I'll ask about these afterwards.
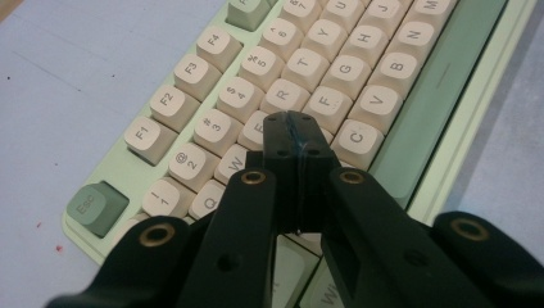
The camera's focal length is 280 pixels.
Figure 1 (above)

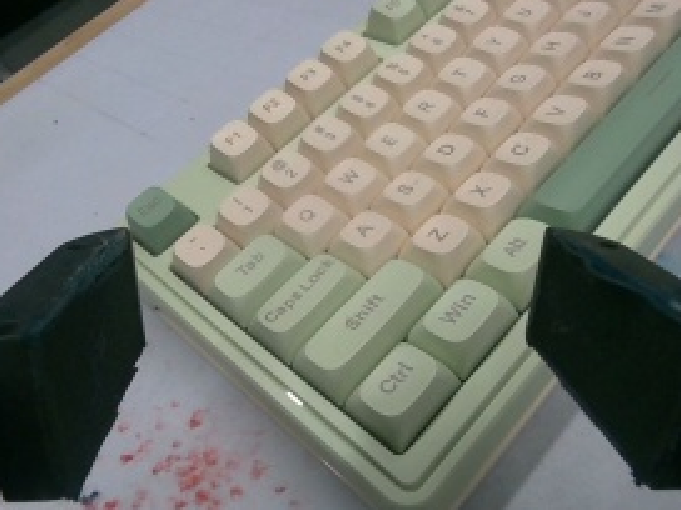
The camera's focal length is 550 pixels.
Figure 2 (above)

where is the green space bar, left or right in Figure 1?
right

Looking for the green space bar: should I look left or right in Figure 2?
right

